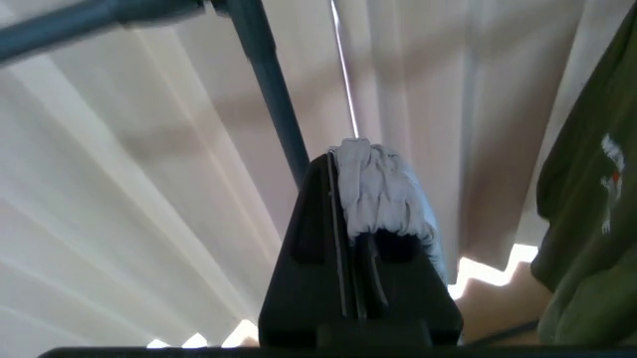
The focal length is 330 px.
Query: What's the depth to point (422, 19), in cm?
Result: Around 42.7 cm.
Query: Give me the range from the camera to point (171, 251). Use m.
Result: 0.705 m from the camera.
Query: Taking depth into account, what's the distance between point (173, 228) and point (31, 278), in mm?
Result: 355 mm
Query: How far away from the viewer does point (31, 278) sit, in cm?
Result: Around 69.7 cm.
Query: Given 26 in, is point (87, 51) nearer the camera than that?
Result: yes
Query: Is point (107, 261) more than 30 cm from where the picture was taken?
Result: yes
